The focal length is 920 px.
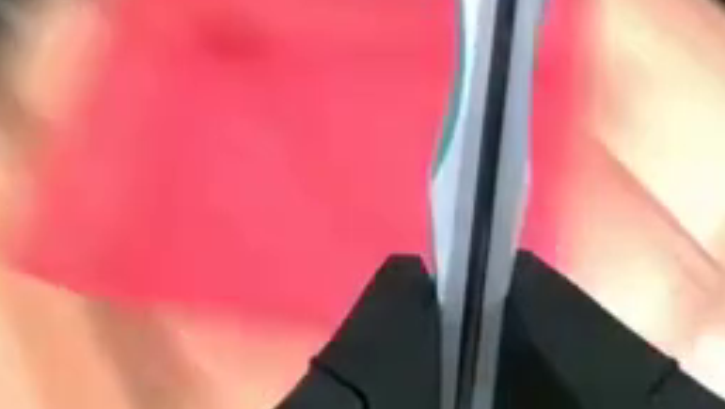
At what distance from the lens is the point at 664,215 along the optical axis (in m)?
0.43

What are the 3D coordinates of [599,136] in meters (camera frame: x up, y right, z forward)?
(0.034, 0.117, 0.450)

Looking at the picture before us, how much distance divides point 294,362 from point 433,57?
0.574 ft

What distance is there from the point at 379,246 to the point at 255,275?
0.07 m

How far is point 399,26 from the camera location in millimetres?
493

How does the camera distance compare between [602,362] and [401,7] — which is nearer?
[602,362]

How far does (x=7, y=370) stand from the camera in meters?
0.49

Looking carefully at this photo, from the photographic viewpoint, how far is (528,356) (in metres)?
0.08

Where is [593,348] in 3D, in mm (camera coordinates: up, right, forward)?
(-12, 20, 79)

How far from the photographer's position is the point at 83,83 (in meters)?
0.48

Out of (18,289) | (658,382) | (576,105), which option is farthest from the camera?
(18,289)

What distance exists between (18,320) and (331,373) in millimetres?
463

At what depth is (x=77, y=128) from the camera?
471mm

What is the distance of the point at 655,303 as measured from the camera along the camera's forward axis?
415 mm

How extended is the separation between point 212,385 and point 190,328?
0.105 ft

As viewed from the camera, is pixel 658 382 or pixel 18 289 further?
pixel 18 289

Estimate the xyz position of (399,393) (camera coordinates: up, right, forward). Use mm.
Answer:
(-14, 3, 70)

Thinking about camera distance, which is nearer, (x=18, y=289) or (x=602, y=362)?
(x=602, y=362)

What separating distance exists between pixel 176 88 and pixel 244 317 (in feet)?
0.47

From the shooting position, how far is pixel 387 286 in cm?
9.4

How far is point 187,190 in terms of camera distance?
1.639 feet

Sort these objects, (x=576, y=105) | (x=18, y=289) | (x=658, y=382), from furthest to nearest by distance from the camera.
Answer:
(x=18, y=289), (x=576, y=105), (x=658, y=382)

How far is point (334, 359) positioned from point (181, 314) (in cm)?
40.9
